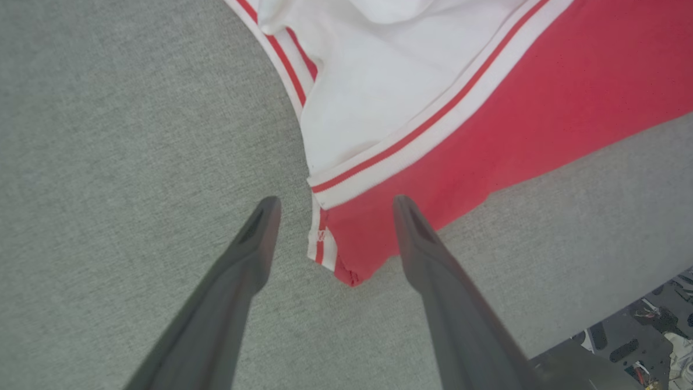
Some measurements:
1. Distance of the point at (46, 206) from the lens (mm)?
Roughly 151 mm
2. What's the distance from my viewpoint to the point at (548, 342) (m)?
Roughly 0.201 m
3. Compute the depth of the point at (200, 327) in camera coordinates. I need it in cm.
Roughly 6.2 cm
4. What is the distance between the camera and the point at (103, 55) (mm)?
Roughly 145 mm
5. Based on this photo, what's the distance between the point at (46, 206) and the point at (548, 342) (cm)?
Roughly 33.1 cm
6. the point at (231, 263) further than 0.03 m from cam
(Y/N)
Y
